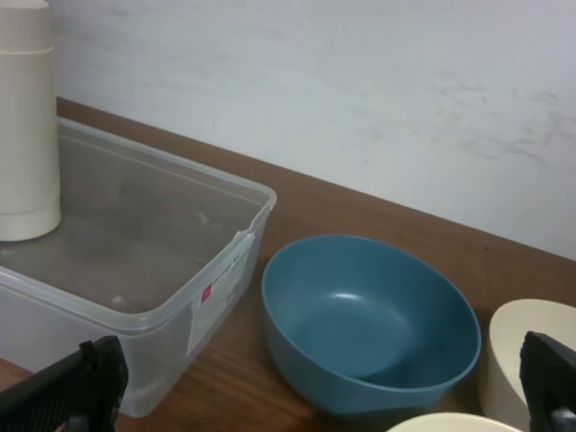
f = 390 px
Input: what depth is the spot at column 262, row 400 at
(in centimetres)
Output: 28
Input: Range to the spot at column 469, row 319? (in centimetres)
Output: 29
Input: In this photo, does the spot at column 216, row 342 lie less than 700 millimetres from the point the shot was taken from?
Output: Yes
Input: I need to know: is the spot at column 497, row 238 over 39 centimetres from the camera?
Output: Yes
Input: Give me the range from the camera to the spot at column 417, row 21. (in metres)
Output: 0.51
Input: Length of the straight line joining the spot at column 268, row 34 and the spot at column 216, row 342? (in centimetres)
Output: 46
